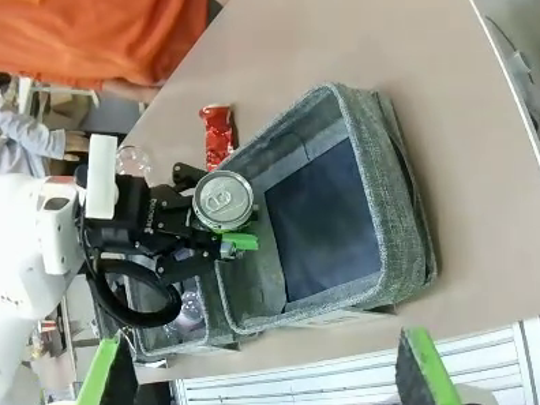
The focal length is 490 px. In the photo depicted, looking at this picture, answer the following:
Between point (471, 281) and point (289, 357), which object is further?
point (289, 357)

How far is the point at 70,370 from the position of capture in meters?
2.32

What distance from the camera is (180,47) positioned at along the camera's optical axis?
0.95 metres

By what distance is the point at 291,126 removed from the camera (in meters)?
0.57

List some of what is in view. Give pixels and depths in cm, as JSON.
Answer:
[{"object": "basket", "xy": [404, 206], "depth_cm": 46.1}]

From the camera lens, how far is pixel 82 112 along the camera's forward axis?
4231mm

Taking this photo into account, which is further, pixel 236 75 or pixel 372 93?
pixel 236 75

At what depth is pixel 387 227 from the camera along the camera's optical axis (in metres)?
0.44

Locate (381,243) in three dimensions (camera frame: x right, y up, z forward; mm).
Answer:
(99, -36, 428)

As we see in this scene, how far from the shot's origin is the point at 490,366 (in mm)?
564

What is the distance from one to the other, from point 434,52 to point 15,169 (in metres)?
1.17

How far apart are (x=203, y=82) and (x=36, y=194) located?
474 mm

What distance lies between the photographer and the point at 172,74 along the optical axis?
3.186 feet

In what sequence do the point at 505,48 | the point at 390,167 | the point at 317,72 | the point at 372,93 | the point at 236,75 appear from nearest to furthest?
the point at 390,167 → the point at 372,93 → the point at 317,72 → the point at 236,75 → the point at 505,48

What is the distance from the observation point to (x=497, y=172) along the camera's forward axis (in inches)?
16.76

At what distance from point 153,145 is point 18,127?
0.49m

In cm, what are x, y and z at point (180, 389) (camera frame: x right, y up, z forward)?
(-24.4, -51.4, 126.6)

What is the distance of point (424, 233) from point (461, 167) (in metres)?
0.08
